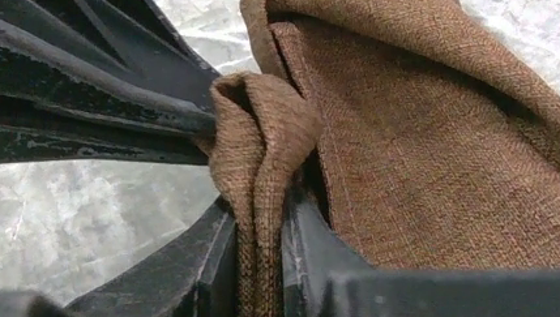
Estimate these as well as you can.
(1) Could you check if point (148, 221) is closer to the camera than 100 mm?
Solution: No
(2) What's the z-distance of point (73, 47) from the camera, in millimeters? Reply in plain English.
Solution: Measured from the camera, point (73, 47) is 123 mm away.
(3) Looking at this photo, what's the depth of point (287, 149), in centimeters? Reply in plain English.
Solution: The z-distance from the camera to point (287, 149) is 12.9 cm.
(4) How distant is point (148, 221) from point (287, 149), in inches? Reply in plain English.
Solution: The estimated distance from point (148, 221) to point (287, 149) is 3.5 in.
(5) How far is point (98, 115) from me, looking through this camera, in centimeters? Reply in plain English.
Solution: Point (98, 115) is at a depth of 12.0 cm.
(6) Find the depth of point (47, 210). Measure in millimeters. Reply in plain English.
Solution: Along the camera's viewing axis, point (47, 210) is 217 mm out.
